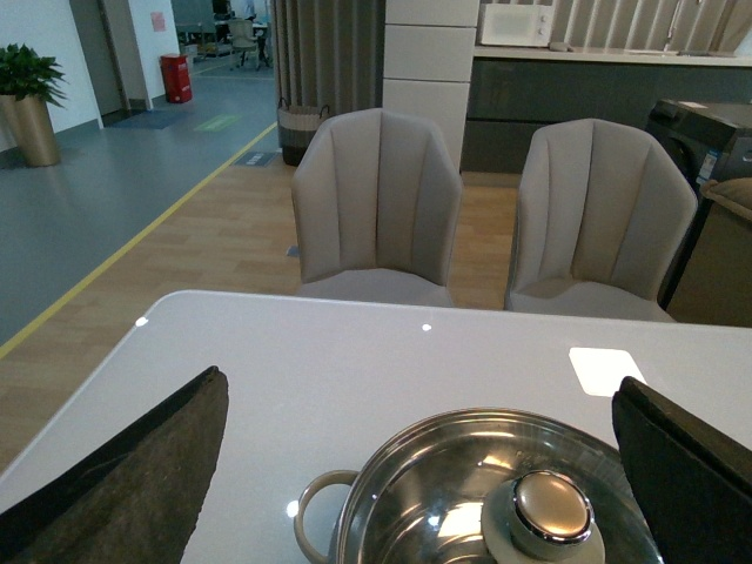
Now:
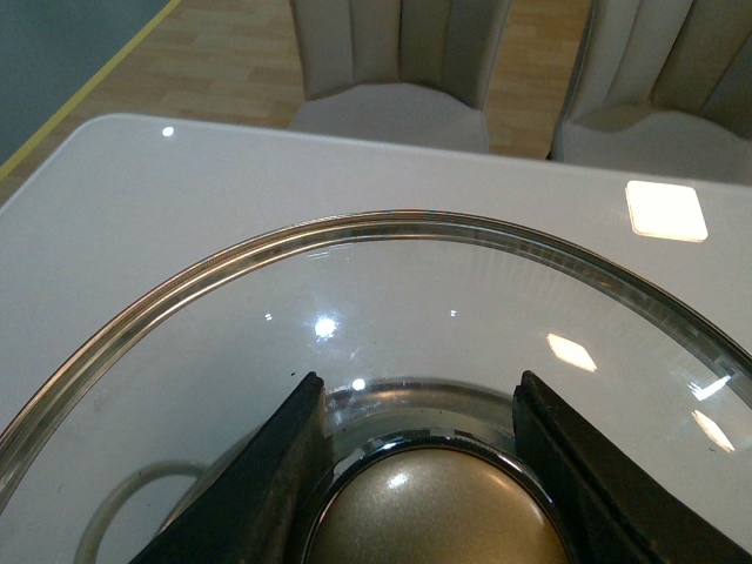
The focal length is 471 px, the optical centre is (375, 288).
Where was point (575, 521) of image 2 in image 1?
on the gripper
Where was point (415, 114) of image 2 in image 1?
[393, 291]
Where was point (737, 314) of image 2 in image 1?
hidden
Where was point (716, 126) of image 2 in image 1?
[623, 291]
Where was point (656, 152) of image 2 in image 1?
[584, 311]
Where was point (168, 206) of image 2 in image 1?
[239, 352]
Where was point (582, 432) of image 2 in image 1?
on the gripper
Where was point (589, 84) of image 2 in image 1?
[524, 264]
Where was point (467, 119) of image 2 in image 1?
[435, 293]
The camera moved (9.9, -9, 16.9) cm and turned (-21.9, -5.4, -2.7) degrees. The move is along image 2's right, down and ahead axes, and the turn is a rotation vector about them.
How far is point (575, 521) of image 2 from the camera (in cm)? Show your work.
In image 1: it moves with the camera, so can't triangulate
Estimated depth ≈ 7.4 cm
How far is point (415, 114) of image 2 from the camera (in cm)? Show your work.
In image 1: (393, 291)
Lens distortion: small
Without the rotation = (393, 291) rotated by (21.9, 5.4, 2.7) degrees = (446, 103)
Parallax in x = 446 - 415 = 31 px
Pixels from centre = 446 - 375 = 71 px
Depth = (focal length × move right - pixels from centre × move ahead) / parallax = (471 × 9.9 - 71 × 16.9) / 31 = (4662.9 - 1199.9) / 31 = 3463 / 31 = 111.7 cm
